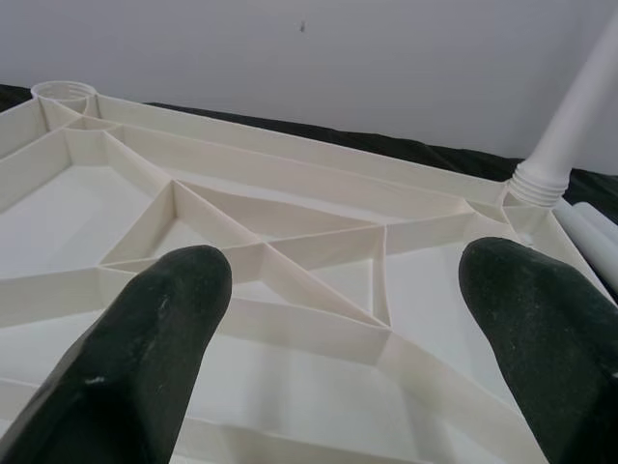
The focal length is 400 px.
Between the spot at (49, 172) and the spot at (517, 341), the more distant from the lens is the spot at (49, 172).
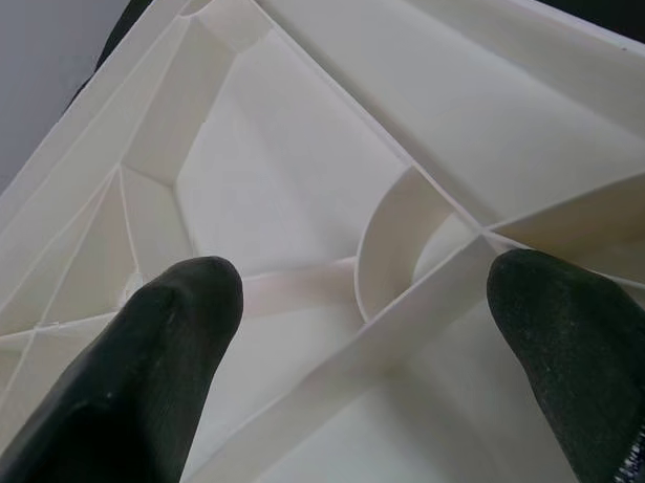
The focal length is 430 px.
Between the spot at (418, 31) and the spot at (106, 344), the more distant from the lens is the spot at (418, 31).
